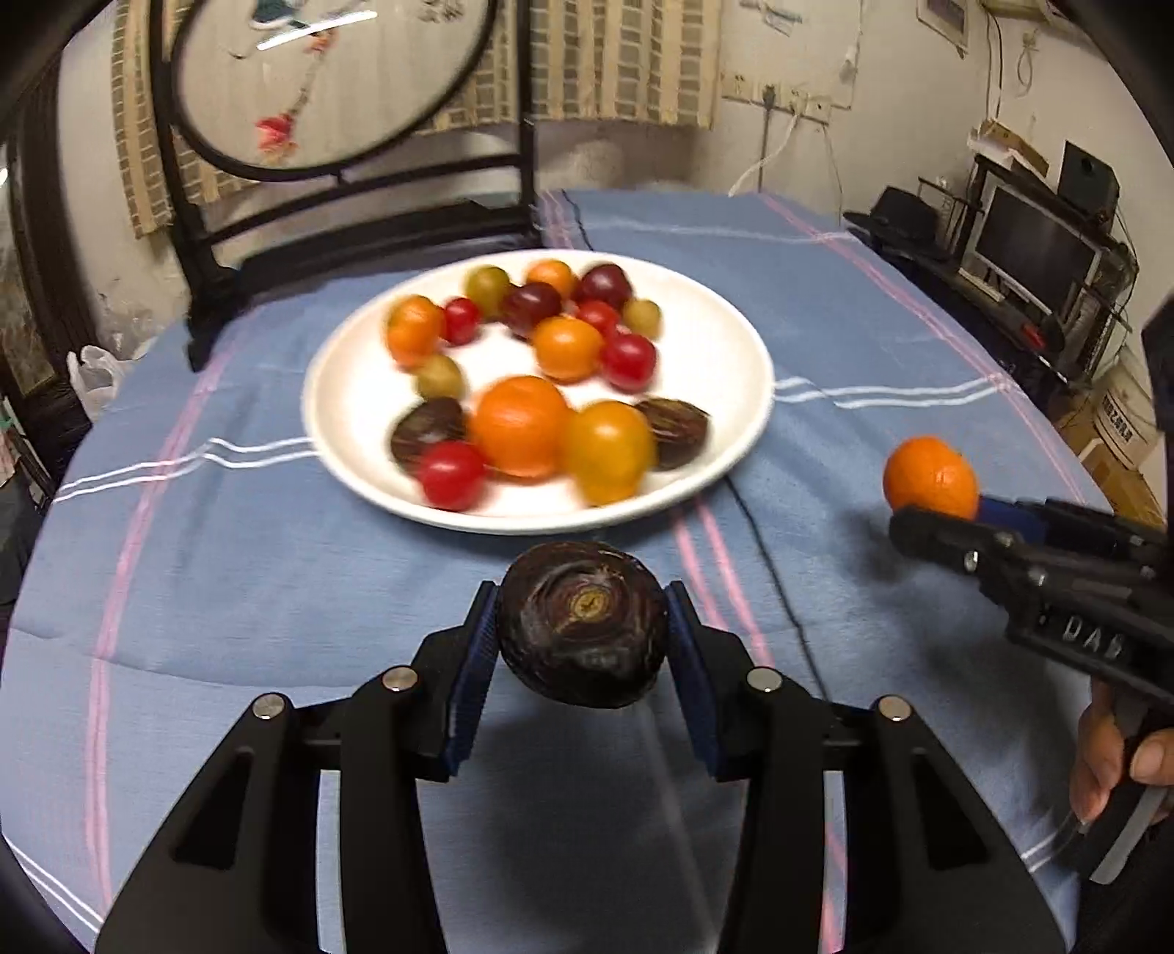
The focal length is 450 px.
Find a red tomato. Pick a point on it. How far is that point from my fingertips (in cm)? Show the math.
Where the fingertips would meet: at (579, 600), depth ≈ 13.1 cm
Red tomato: at (450, 472), depth ≈ 17.0 cm
Forward = object depth - fingertip depth = 17.0 - 13.1 = 3.9 cm
Right of the fingertips ≈ -5.0 cm
Down from the fingertips ≈ -3.9 cm
Distance = √(forward² + right² + down²) = √(3.9² + (-5.0)² + (-3.9)²) = 7.4 cm
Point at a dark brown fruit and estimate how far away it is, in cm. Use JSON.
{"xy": [679, 425], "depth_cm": 19.1}
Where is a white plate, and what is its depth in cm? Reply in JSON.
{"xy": [715, 362], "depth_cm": 25.5}
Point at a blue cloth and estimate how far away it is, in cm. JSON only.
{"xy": [205, 581], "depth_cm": 16.4}
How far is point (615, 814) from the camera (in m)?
0.12
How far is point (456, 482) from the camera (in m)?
0.17
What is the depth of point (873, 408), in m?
0.25
